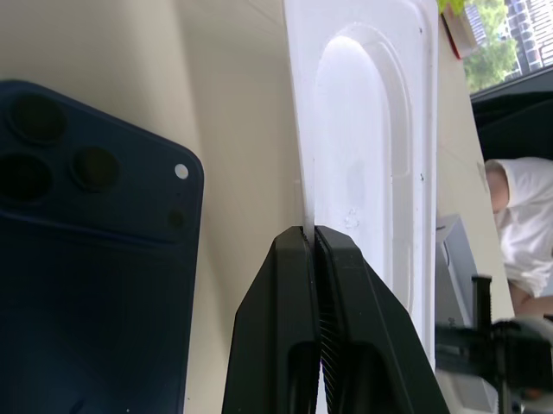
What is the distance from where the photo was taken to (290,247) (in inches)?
3.06

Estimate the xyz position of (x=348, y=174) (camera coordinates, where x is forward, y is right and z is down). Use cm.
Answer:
(14.5, 3.0, -1.4)

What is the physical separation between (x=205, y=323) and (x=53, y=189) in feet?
0.273

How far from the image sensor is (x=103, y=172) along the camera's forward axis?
119mm

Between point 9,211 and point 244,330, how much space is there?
3.27 inches

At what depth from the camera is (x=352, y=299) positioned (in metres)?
0.065

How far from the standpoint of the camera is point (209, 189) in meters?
0.166

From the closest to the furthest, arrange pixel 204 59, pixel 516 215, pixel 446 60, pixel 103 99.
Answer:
pixel 103 99
pixel 204 59
pixel 446 60
pixel 516 215

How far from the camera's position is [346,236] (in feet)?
0.277

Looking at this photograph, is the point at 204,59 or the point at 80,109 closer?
the point at 80,109

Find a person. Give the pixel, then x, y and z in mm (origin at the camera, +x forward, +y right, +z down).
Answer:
(518, 234), at (911, 650, 70)

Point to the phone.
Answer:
[86, 285]

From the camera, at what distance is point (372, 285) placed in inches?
2.72

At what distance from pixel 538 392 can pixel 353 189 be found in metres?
0.200

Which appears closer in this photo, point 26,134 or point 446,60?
point 26,134

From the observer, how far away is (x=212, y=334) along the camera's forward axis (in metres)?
0.154

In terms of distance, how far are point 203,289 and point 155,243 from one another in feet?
0.119

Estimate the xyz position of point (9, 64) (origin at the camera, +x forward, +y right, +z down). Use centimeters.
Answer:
(11.6, -9.2, -5.0)

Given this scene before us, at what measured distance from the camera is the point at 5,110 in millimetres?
99
